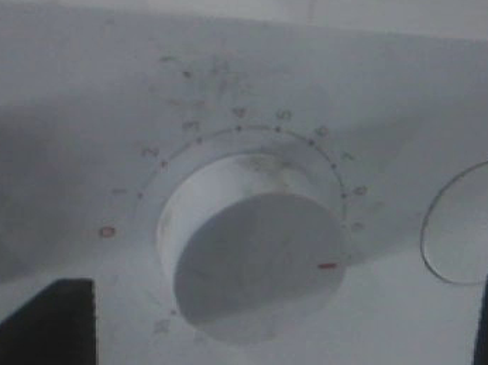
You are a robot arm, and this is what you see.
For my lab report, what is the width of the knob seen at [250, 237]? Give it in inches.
1.4 in

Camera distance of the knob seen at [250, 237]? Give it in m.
0.140 m

